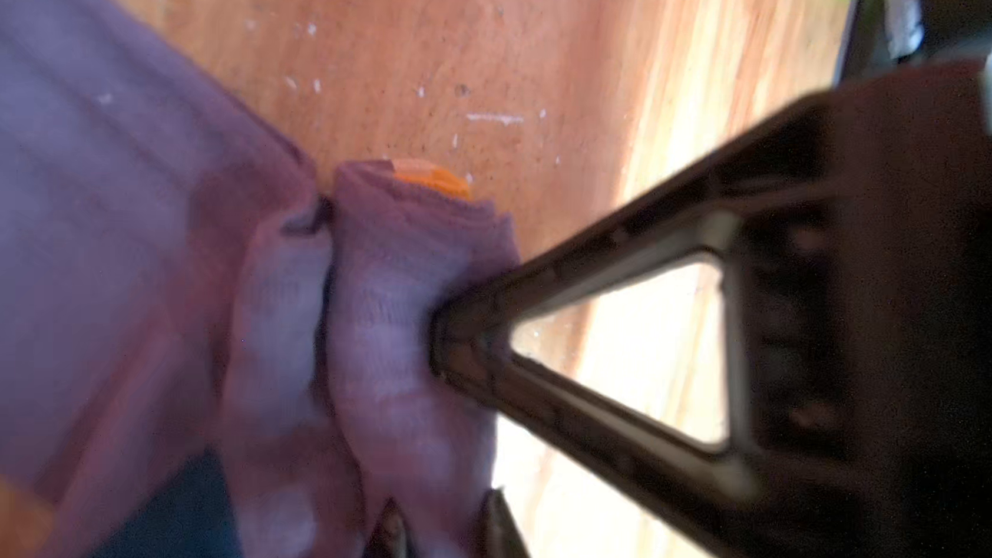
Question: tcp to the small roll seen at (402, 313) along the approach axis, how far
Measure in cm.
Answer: About 2.1 cm.

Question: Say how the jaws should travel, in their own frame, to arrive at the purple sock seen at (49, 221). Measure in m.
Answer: 0.078 m left; 0.063 m up; 0.017 m forward.

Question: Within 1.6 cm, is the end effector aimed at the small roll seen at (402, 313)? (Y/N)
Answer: N.

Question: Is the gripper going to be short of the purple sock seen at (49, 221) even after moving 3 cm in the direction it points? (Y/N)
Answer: N.

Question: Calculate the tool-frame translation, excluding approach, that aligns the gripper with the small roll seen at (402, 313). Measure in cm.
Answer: 0.8 cm left; 4.0 cm up.

